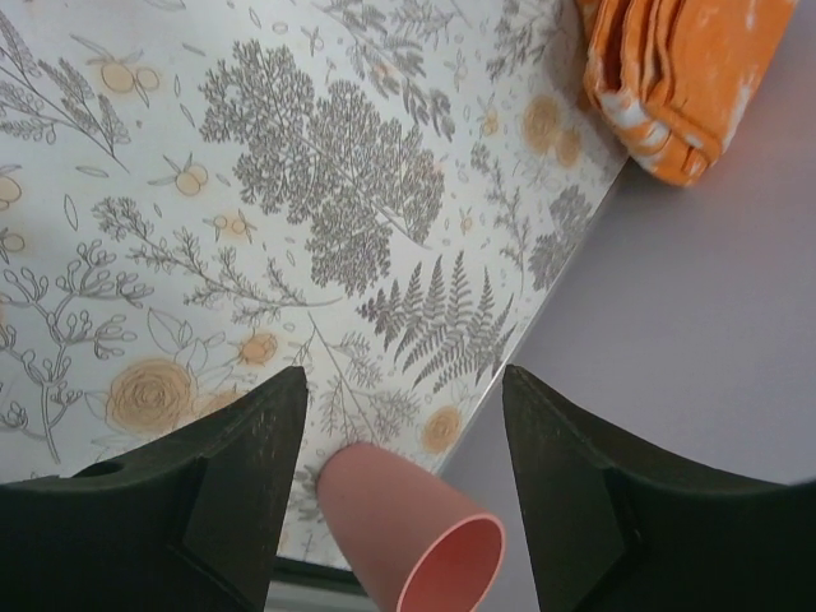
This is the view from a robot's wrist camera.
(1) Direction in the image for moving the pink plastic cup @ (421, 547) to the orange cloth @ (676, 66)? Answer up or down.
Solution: Up.
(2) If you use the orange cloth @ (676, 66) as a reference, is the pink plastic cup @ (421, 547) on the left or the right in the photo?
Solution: Left.
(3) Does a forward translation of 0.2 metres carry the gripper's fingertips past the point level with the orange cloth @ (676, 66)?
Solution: No.
